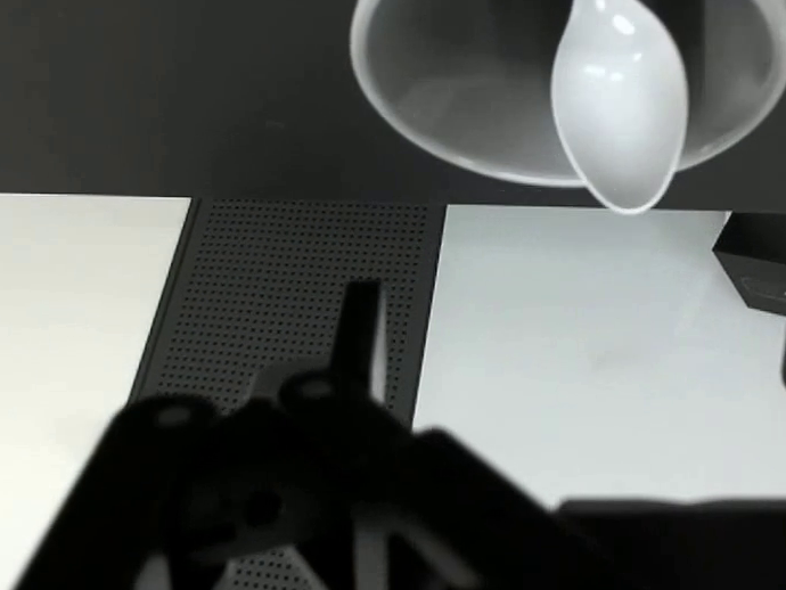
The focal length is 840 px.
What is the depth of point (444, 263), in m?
0.886
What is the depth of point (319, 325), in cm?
87.0
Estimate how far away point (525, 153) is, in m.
0.199
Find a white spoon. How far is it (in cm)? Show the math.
Pixel: (620, 93)
Opposite edges: (553, 70), (684, 70)
Apparent size = 684 - 553 = 131 px
Physical size ≈ 3.0 cm
Depth = focal length * physical size / apparent size = 840 * 3.0 / 131 = 19.2 cm
